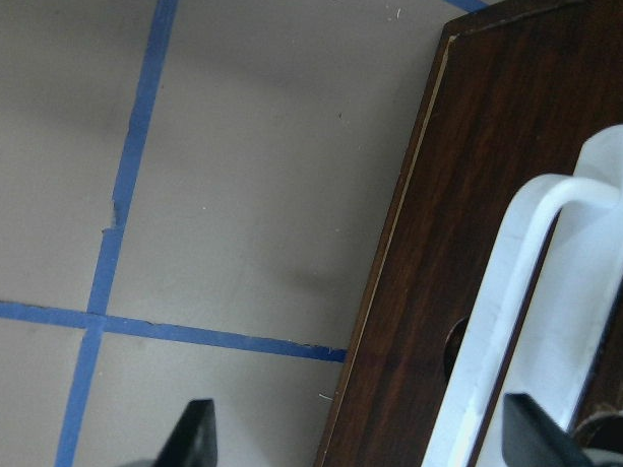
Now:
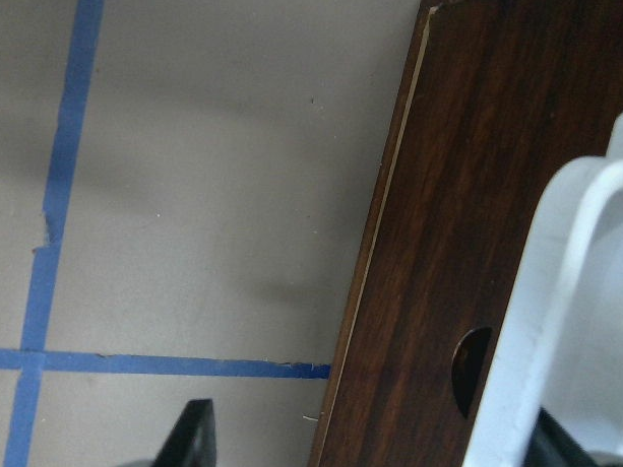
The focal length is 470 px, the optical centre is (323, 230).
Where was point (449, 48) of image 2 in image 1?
[462, 73]
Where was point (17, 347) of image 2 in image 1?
[84, 310]
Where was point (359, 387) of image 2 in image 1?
[368, 369]
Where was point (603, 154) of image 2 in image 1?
[570, 172]
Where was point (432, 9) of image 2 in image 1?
[451, 38]
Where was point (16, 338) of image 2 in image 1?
[84, 302]
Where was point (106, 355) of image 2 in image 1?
[154, 323]
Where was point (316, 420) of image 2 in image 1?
[331, 399]
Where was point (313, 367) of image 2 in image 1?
[330, 350]
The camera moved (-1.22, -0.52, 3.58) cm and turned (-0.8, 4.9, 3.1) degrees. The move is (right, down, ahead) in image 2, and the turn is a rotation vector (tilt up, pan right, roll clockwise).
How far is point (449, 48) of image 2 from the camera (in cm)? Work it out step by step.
Same point in image 1: (462, 73)
Lens distortion: small
Corrected for the turn = (462, 73) rotated by (0.8, -4.9, -3.1) degrees = (411, 63)
Shift in x = 411 − 449 = -38 px
Pixels from centre = 411 − 323 = 88 px
Depth = (focal length × move right − pixels from centre × move ahead) ÷ shift = (470 × (-1.22) − 88 × 3.58) ÷ (-38) = (-573.4 − 315.04) ÷ (-38) = -888.44 ÷ (-38) = 23.4 cm
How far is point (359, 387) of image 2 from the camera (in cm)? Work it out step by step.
Same point in image 1: (368, 369)
Lens distortion: small
Corrected for the turn = (368, 369) rotated by (0.8, -4.9, -3.1) degrees = (335, 360)
Shift in y = 360 − 387 = -27 px
Pixels from centre = 360 − 230 = 130 px
Depth = (focal length × move down − pixels from centre × move ahead) ÷ shift = (470 × (-0.52) − 130 × 3.58) ÷ (-27) = (-244.4 − 465.4) ÷ (-27) = -709.8 ÷ (-27) = 26.3 cm
